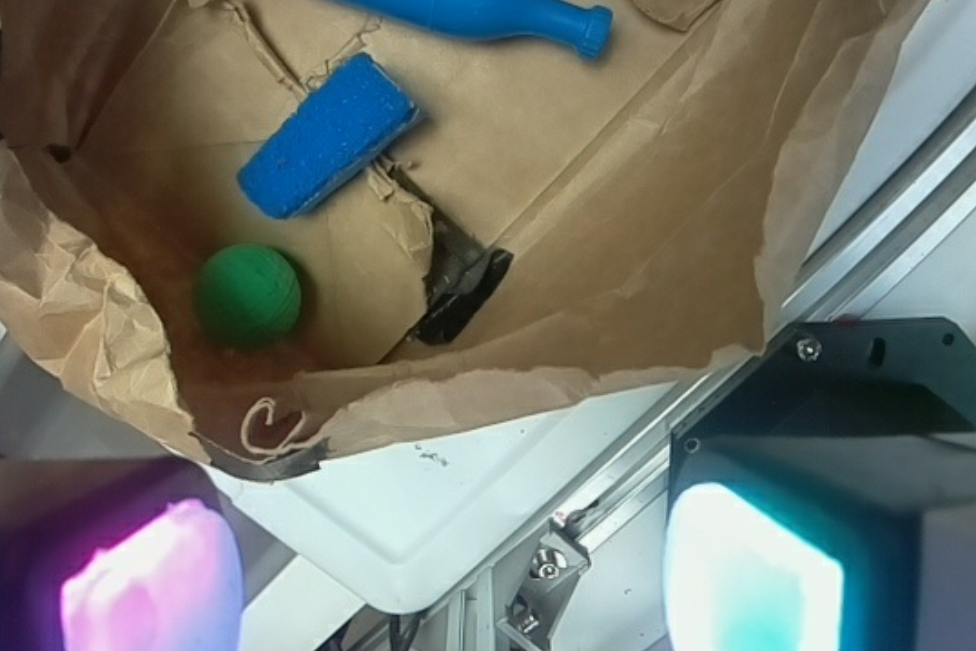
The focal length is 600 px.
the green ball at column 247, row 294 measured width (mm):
38
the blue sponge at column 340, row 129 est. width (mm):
29
